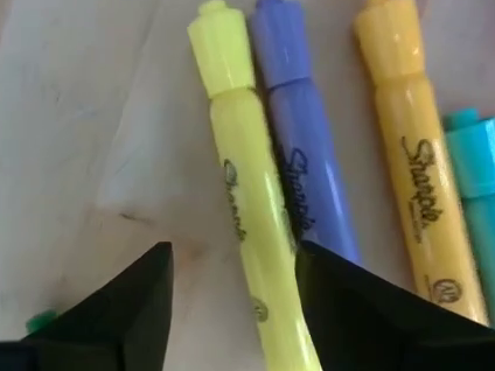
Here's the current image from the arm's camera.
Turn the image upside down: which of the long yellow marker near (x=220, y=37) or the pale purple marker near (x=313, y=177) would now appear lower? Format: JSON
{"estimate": "the long yellow marker"}
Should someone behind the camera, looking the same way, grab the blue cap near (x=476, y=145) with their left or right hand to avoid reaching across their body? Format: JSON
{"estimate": "right"}
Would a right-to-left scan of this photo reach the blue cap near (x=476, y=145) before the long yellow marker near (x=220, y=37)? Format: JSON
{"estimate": "yes"}
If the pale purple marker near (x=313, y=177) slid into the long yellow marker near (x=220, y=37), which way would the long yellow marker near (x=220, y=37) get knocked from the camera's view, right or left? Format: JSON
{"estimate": "left"}
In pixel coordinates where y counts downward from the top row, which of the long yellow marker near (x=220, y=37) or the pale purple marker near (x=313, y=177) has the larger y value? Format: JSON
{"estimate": "the pale purple marker"}
